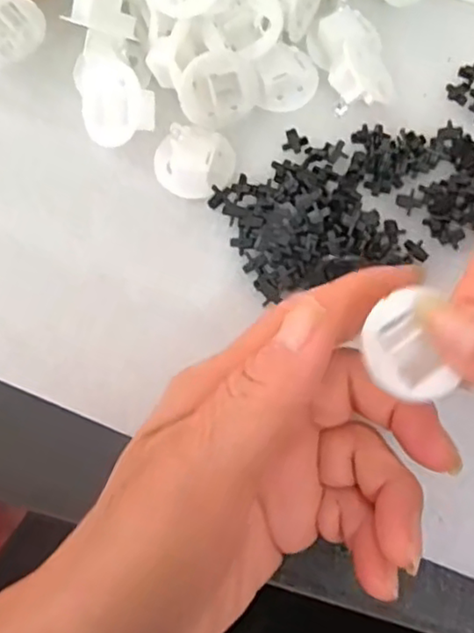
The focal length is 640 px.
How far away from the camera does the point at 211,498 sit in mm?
167

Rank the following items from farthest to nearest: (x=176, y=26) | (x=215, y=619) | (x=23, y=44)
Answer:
(x=23, y=44), (x=176, y=26), (x=215, y=619)

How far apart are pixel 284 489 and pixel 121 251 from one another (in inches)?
4.51

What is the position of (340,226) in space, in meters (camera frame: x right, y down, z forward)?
(0.040, -0.035, 0.246)

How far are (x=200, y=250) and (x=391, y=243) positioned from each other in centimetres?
7.6

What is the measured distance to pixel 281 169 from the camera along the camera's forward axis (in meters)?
0.260

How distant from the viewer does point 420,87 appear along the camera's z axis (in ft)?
0.883

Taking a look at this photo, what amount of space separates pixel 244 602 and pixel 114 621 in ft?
0.182

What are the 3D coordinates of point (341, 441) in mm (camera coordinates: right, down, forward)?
(35, 42, 213)

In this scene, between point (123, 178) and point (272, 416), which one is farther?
point (123, 178)

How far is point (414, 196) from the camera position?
0.256m

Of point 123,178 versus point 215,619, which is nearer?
point 215,619

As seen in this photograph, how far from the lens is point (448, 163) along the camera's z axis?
257 millimetres

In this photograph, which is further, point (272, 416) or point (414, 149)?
point (414, 149)

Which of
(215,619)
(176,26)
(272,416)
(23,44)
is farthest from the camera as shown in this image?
(23,44)

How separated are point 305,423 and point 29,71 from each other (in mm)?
190

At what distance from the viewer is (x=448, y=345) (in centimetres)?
17.8

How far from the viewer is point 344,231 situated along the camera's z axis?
24.6 centimetres

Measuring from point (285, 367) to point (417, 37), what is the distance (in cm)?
18.9

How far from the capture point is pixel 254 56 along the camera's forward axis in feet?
0.833

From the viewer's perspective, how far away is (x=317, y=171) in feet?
0.853

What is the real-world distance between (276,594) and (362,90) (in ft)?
0.901

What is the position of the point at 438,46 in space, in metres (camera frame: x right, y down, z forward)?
(0.091, -0.122, 0.277)
